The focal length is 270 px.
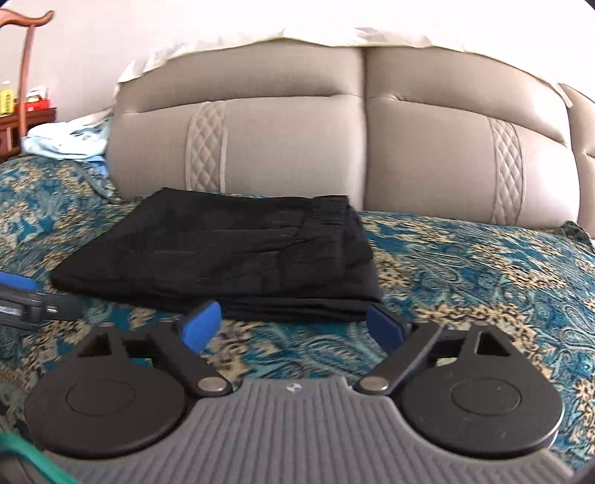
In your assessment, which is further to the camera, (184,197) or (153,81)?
(153,81)

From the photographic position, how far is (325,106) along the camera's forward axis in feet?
1.767

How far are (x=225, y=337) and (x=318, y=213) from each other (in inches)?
7.25

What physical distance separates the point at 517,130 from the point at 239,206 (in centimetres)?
64.9

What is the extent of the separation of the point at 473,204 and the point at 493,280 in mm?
332

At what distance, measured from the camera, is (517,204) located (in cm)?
47.0

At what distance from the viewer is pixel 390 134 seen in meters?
0.523

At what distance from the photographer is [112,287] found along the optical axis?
0.200 metres

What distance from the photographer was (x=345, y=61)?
53.7cm

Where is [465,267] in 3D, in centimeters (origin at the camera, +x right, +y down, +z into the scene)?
(18.5, 3.3, 25.9)

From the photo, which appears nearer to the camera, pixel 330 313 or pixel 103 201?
pixel 330 313

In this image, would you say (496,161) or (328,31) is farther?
(328,31)

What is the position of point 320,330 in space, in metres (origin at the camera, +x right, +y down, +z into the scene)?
(0.018, 0.066, 0.188)

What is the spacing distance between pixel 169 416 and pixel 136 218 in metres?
0.348

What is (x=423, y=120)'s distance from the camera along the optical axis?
505 mm

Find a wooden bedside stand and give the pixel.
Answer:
[22,111]

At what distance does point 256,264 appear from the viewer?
21.0 cm

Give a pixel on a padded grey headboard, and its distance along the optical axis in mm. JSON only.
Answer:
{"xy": [364, 149], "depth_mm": 540}

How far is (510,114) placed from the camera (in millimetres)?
473
